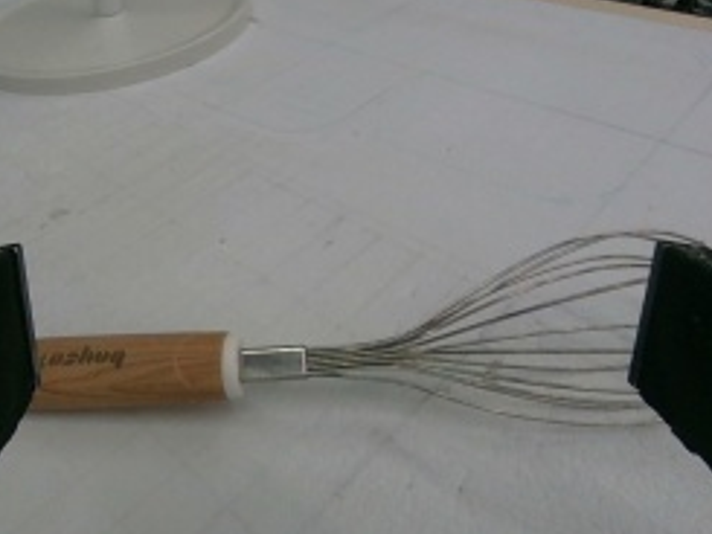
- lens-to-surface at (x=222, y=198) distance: 11.1 inches
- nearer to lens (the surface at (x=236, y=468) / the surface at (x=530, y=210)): the surface at (x=236, y=468)
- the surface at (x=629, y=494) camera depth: 6.9 inches
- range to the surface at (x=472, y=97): 13.5 inches
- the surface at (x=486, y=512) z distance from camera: 6.7 inches
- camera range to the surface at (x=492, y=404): 7.7 inches
